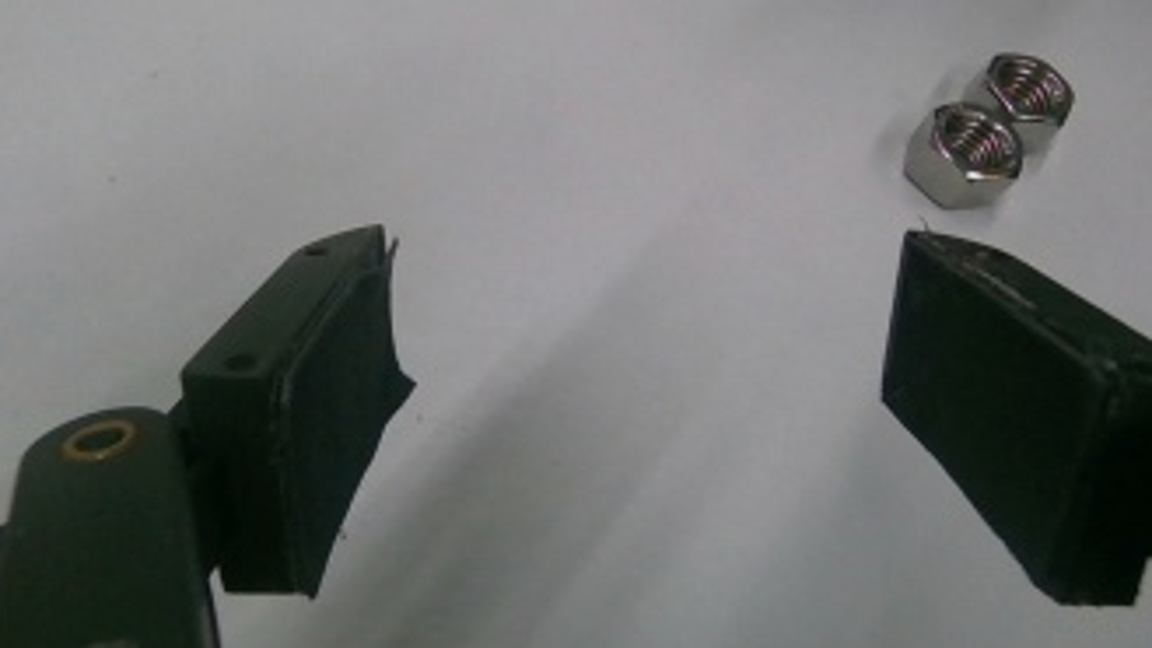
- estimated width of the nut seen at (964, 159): 0.9 inches
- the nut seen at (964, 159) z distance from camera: 6.4 inches
